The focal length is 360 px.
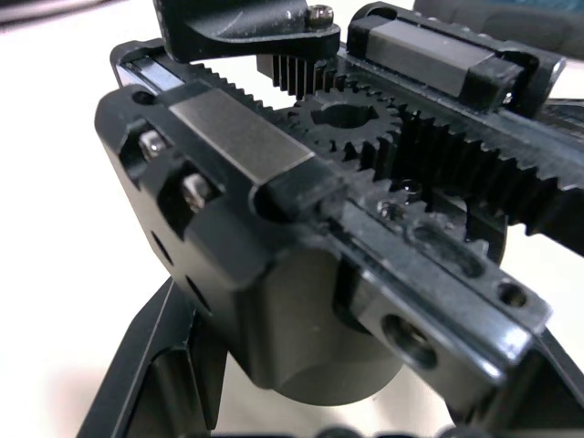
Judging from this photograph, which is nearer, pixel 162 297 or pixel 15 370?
pixel 162 297

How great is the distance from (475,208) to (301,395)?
0.202 ft

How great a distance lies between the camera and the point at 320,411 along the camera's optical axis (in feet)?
0.305

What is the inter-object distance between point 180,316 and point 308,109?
0.143ft

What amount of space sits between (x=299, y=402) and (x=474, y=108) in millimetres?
81

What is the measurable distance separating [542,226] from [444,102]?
27 millimetres

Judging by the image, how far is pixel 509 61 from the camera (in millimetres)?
64

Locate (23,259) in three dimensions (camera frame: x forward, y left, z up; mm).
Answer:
(139, 104, -16)

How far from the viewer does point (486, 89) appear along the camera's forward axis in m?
0.061

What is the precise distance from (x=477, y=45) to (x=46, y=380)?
0.454 feet

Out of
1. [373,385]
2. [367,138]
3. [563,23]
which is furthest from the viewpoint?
[563,23]

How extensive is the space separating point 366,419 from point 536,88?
84 millimetres

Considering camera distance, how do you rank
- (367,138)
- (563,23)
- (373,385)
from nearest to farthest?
(367,138) < (373,385) < (563,23)

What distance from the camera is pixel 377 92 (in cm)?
6.7

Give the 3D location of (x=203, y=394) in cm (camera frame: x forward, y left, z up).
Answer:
(6.6, 1.6, -3.2)

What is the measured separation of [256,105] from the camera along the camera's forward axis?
61mm

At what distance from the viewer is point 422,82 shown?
0.068 m

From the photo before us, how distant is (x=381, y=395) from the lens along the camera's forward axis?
0.319ft

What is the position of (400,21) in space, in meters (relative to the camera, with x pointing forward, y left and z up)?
(0.073, -0.022, 0.040)

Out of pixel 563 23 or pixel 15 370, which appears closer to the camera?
pixel 15 370

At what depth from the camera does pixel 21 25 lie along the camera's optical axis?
0.336 metres

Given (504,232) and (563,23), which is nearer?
(504,232)

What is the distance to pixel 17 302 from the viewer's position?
0.125m
